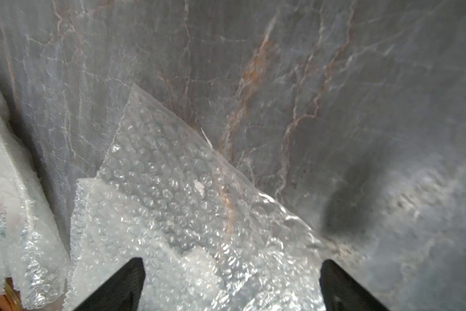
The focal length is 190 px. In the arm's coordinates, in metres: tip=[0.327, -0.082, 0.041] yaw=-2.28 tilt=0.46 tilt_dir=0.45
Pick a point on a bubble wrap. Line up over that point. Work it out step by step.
Bubble wrap: at (167, 206)
Where the gripper would land: (258, 230)
Offset right in the image ≈ -0.074 m
Offset up in the image ≈ -0.001 m
Image right, in the arm's axes = (cos(yaw), sin(yaw)) = (cos(-2.28), sin(-2.28)) = (-0.651, -0.759)
Image up, in the arm's axes = (-sin(yaw), cos(yaw)) = (0.759, -0.651)
Move = offset right × image right + offset up × image up = -0.074 × (-0.651, -0.759) + (-0.001) × (0.759, -0.651) = (0.047, 0.057) m
Target = tip + move = (0.327, -0.082) + (0.047, 0.057) = (0.374, -0.025) m
Distance to move = √(0.047² + 0.057²) = 0.074 m
Lined up already (within 0.02 m)? 0.074 ≥ 0.02, so no
